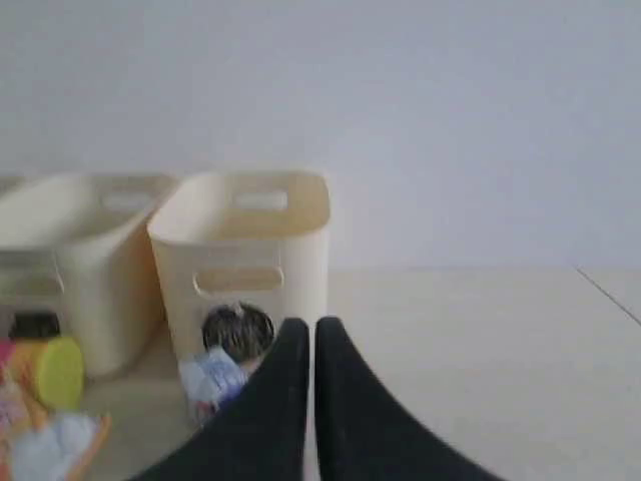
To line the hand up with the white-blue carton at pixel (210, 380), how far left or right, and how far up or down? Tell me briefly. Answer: Just 8.6cm to the left and 19.3cm down.
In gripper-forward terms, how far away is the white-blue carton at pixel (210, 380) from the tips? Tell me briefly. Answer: Close to 23.5cm.
